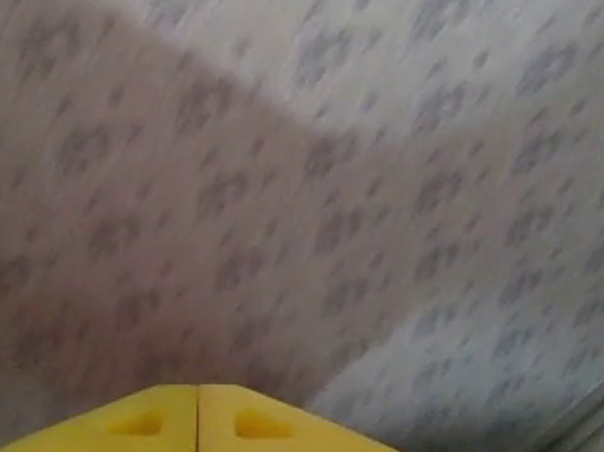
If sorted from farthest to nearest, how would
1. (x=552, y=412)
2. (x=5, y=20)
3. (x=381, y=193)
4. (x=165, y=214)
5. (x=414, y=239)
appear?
(x=552, y=412)
(x=414, y=239)
(x=381, y=193)
(x=165, y=214)
(x=5, y=20)

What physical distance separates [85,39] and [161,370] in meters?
0.351

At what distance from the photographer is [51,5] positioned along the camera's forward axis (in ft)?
1.524

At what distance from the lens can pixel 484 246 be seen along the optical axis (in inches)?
30.28

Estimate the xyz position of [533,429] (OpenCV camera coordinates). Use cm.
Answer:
(26.5, 23.4, 104.8)

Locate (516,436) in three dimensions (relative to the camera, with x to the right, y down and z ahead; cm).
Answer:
(24.4, 24.1, 104.3)

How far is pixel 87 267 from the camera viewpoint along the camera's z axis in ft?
2.054

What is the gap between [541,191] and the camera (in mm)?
742

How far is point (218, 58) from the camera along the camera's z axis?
1.750 feet

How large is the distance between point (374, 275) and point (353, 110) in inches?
7.56

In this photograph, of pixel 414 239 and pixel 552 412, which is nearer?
pixel 414 239

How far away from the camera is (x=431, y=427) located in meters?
0.965

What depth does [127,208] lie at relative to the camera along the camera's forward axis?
598 millimetres

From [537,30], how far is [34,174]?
371 mm

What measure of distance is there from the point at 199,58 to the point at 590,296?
0.525 meters

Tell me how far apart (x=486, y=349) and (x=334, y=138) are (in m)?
0.367

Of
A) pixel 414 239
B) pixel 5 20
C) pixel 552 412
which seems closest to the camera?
pixel 5 20

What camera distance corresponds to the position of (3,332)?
0.646m

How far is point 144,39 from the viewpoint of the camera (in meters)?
0.503

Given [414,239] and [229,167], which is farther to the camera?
[414,239]

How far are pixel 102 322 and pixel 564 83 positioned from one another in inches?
16.09

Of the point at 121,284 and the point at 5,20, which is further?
the point at 121,284

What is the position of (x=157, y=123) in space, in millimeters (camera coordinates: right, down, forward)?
(-98, -69, 553)
